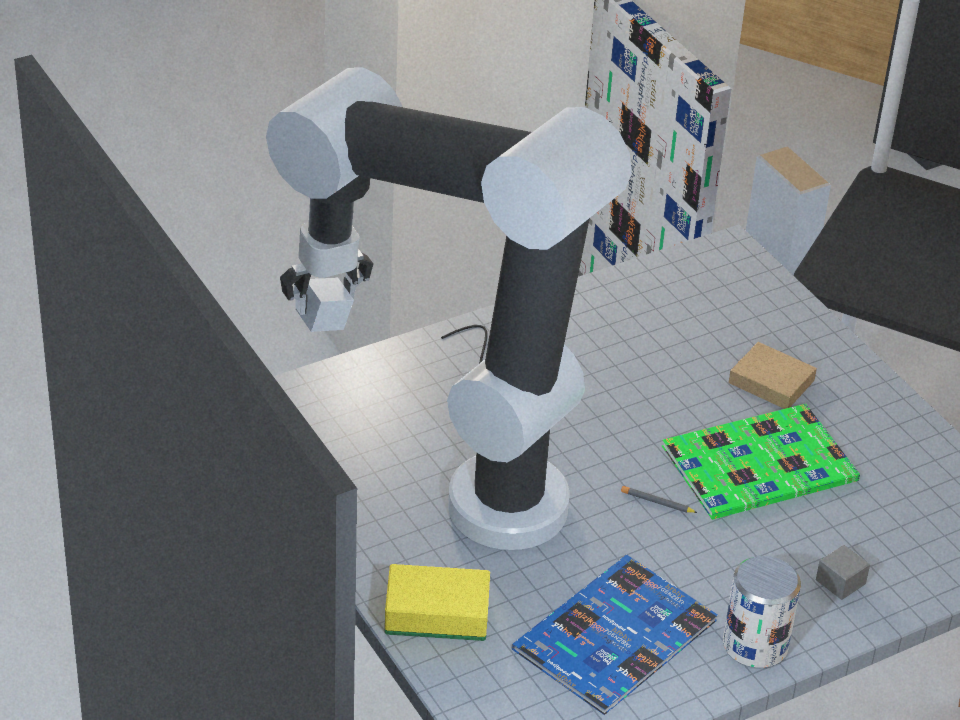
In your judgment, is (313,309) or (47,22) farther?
(47,22)

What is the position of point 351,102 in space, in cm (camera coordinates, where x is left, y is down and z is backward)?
(14.2, -28.5, -251.7)

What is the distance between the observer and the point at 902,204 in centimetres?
404.5

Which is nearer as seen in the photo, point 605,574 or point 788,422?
point 605,574

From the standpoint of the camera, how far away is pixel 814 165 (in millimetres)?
4925

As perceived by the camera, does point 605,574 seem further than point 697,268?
No

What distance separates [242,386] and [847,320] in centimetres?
246.4

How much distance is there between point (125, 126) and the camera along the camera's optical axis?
4.92 metres

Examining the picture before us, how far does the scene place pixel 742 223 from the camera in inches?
187.10

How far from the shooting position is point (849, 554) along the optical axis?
2.62 metres

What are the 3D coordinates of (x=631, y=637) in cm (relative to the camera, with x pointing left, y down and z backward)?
(-17.0, 31.1, -254.4)

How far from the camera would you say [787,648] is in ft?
8.31

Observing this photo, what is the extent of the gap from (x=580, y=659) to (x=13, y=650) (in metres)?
1.53

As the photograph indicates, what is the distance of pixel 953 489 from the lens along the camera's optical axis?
9.081ft

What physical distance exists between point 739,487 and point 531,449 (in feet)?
0.97

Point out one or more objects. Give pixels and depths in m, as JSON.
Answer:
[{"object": "book", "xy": [759, 461], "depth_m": 2.774}]

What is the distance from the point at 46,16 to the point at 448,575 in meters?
3.03

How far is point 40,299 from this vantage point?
2.61 m
